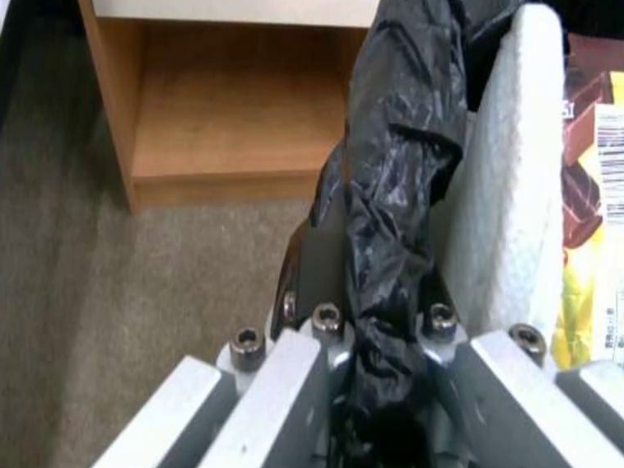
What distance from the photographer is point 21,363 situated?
0.53 metres

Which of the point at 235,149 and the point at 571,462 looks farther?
the point at 235,149

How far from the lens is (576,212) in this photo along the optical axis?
0.477ft

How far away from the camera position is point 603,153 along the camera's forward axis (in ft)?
0.48

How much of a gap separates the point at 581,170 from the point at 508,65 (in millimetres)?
55

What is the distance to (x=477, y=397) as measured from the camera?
0.08 m

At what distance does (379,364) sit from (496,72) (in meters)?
0.08

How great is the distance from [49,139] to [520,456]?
788 millimetres

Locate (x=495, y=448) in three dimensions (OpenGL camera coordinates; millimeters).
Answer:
(35, -31, -77)

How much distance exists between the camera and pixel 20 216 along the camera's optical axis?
61.7cm

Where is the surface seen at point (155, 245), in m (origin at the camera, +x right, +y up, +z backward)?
(-0.244, -0.012, -0.634)

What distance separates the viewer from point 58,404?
1.708ft

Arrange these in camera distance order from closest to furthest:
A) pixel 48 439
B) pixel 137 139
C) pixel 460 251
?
pixel 460 251 → pixel 48 439 → pixel 137 139

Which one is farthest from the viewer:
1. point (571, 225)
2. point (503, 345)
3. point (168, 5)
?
point (168, 5)

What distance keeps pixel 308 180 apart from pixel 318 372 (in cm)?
59.9

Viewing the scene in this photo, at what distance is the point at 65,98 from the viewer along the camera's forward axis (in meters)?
0.72

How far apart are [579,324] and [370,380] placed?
98mm

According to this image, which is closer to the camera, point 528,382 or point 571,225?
point 528,382

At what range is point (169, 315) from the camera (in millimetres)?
593

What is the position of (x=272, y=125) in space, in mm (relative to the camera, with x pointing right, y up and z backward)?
(-66, 140, -687)

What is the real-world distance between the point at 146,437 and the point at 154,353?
1.778ft

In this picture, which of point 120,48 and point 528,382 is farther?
point 120,48

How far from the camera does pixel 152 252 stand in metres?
0.63
